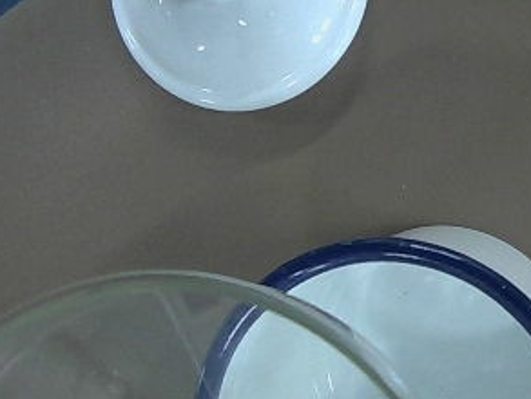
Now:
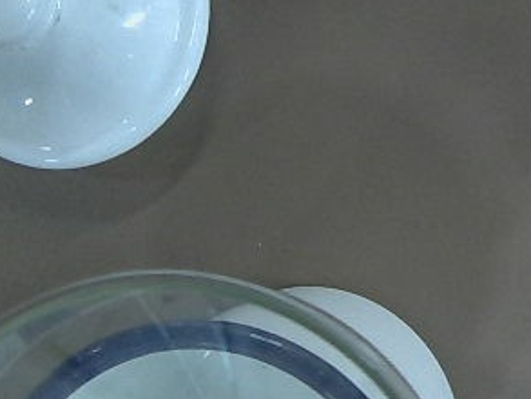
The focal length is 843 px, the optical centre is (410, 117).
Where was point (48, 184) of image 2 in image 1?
[215, 123]
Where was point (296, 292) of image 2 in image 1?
[437, 229]
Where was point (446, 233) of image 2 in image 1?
out of view
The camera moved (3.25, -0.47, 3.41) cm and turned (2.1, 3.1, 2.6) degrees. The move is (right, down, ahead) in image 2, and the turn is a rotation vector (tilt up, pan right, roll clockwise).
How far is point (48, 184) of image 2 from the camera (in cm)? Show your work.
Same point in image 1: (215, 123)
Lens distortion: small
With the camera's turn undone = (215, 123) rotated by (-2.1, -3.1, -2.6) degrees = (167, 164)
Parallax in x = 167 - 48 = 119 px
Pixels from centre = 167 - 410 = -243 px
Depth = (focal length * move right - pixels from centre * move ahead) / parallax = (843 * 3.25 - (-243) * 3.41) / 119 = (2739.75 - (-828.63)) / 119 = 3568.38 / 119 = 30.0 cm
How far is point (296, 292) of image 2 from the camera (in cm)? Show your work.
Same point in image 1: (437, 229)
Lens distortion: small
With the camera's turn undone = (437, 229) rotated by (-2.1, -3.1, -2.6) degrees = (397, 260)
Parallax in x = 397 - 296 = 101 px
Pixels from centre = 397 - 410 = -13 px
Depth = (focal length * move right - pixels from centre * move ahead) / parallax = (843 * 3.25 - (-13) * 3.41) / 101 = (2739.75 - (-44.33)) / 101 = 2784.08 / 101 = 27.6 cm
